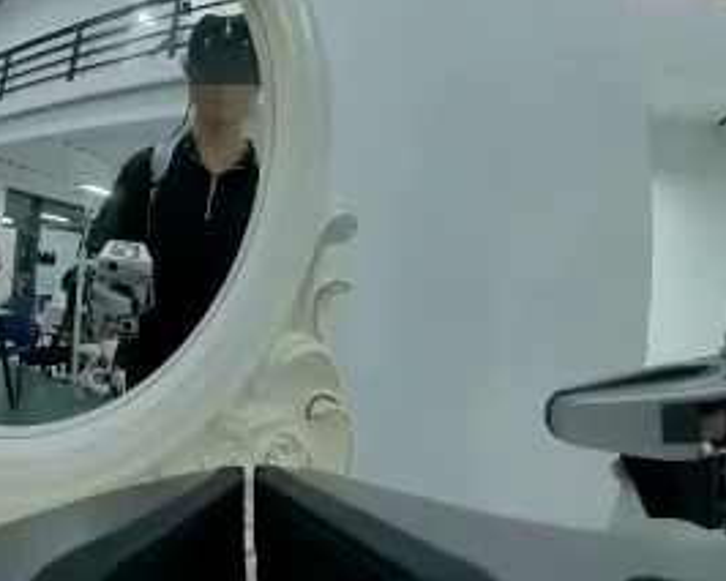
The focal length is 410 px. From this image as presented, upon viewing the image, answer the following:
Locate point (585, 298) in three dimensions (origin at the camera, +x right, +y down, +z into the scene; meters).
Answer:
(0.336, 0.014, 0.621)

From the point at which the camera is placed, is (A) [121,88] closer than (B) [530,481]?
No

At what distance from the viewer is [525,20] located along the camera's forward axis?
0.648 m

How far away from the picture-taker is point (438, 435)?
657 millimetres

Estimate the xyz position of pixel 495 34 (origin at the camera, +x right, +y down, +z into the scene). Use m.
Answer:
(0.248, -0.434, 0.658)

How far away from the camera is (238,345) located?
328 millimetres

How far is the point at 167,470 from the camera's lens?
310 millimetres

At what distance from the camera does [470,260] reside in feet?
2.161

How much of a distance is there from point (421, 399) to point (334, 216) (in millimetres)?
399

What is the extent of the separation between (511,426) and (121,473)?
554 millimetres

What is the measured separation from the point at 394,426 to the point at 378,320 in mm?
175

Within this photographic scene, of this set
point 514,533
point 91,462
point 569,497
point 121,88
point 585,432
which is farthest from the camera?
point 121,88

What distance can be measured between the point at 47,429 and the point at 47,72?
434.1cm

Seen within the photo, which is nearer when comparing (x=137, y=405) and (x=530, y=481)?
(x=137, y=405)

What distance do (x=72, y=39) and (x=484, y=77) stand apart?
13.940ft

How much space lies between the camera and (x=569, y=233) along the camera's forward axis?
2.063ft

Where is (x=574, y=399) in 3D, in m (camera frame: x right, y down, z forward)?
(0.109, 0.055, 0.208)

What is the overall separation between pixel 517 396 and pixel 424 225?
0.302 metres

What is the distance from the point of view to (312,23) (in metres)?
0.353

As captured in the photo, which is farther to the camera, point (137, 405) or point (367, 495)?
point (137, 405)

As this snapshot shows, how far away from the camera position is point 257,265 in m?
0.336

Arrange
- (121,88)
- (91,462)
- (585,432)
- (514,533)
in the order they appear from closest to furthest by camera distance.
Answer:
(514,533), (585,432), (91,462), (121,88)

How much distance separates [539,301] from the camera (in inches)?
25.03
